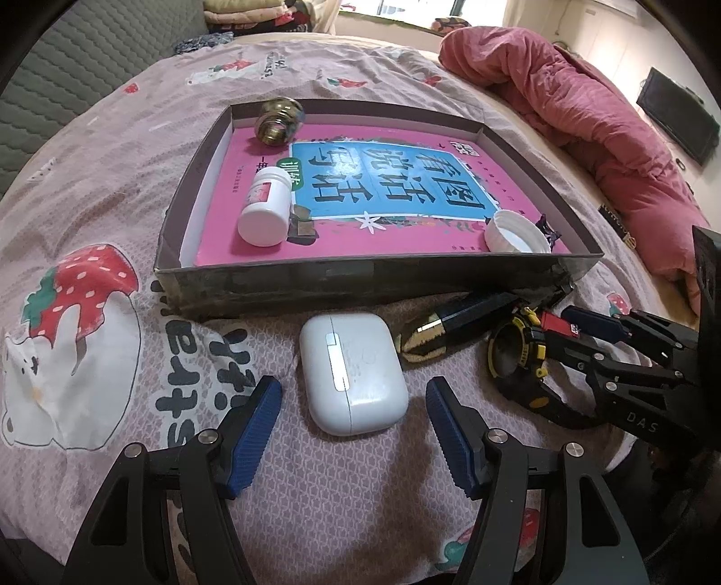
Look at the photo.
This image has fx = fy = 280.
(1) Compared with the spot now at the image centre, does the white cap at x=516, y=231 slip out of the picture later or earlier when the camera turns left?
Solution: Earlier
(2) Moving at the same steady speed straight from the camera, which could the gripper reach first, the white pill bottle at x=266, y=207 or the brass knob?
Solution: The white pill bottle
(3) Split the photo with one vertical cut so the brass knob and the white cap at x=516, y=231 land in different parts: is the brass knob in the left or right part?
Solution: Left
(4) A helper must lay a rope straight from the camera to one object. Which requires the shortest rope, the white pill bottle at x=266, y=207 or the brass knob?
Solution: The white pill bottle
